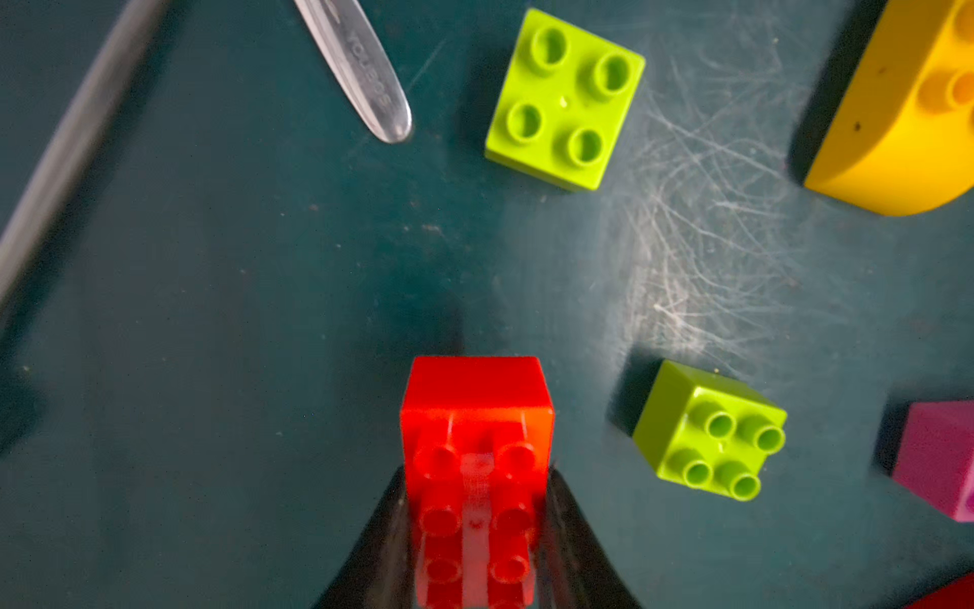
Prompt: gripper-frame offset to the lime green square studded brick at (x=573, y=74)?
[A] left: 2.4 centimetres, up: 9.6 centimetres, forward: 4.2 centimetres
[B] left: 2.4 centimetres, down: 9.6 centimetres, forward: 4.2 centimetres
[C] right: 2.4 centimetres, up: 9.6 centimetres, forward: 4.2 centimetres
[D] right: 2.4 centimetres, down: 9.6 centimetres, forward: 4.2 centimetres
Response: C

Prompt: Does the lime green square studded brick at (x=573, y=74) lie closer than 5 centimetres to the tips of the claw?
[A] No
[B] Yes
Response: A

